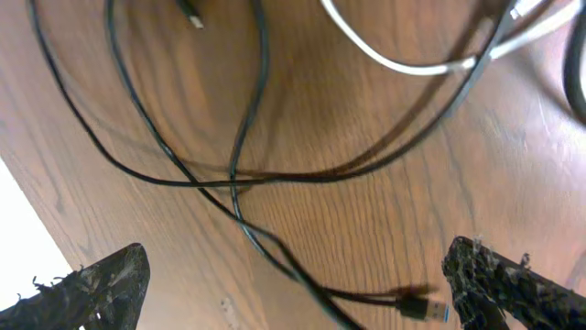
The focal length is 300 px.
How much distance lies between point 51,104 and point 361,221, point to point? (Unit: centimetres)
29.9

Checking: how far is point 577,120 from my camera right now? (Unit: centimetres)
13.0

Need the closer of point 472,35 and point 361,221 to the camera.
point 472,35

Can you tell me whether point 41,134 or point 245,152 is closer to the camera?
point 245,152

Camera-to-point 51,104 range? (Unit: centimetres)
27.7

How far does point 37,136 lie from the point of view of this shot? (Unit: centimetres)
31.3

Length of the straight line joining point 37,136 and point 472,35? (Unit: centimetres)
39.6

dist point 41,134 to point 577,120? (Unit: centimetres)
42.6

